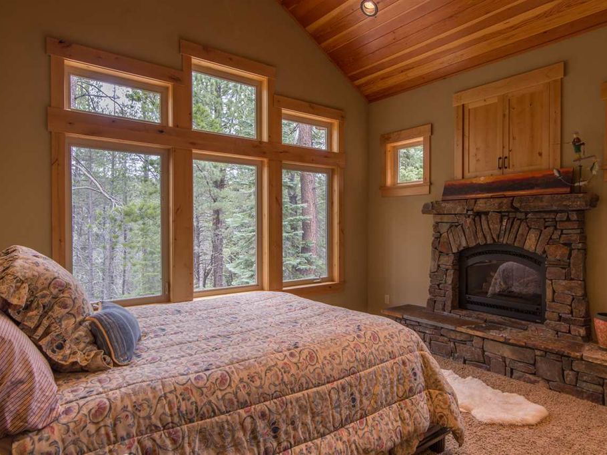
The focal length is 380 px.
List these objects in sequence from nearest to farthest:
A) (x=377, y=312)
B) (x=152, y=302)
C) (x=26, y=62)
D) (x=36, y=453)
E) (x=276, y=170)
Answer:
(x=36, y=453)
(x=26, y=62)
(x=152, y=302)
(x=276, y=170)
(x=377, y=312)

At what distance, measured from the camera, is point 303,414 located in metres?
1.59

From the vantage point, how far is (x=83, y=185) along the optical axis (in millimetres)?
3192

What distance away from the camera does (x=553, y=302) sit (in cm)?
325

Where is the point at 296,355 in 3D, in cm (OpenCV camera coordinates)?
(-3, 57, 168)

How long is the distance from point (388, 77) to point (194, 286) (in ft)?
10.7

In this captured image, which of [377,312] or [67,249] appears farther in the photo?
[377,312]

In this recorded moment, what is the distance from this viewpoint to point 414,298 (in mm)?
4523

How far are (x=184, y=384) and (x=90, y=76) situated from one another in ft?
9.43

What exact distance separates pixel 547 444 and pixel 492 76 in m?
3.27

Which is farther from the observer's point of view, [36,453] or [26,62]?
[26,62]

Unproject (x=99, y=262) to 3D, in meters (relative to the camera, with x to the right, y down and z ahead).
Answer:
(-1.71, 0.29, 3.24)

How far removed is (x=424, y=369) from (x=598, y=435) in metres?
1.28

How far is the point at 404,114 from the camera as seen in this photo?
464cm

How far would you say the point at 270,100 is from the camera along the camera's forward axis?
410 centimetres

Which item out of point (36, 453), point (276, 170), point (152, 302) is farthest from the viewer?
point (276, 170)

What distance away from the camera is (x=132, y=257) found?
11.1 feet

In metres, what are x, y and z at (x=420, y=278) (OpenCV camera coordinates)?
(1.39, 0.60, 4.46)

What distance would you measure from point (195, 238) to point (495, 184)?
2.98 meters

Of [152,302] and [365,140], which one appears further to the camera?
[365,140]

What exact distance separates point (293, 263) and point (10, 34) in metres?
3.17

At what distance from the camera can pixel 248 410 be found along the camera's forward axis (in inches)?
57.7

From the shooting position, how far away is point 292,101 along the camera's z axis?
4.28 meters
